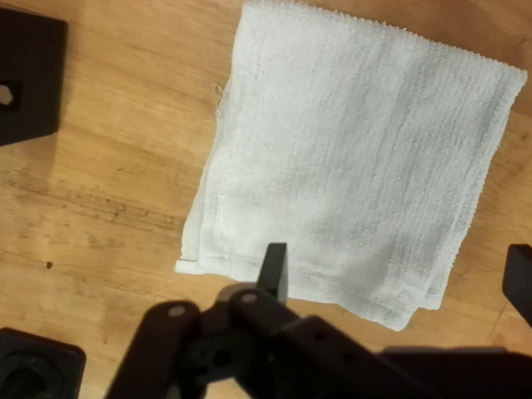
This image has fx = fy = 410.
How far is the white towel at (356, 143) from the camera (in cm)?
29.7
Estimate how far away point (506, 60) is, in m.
0.284
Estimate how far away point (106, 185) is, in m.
0.306
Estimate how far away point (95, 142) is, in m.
0.295
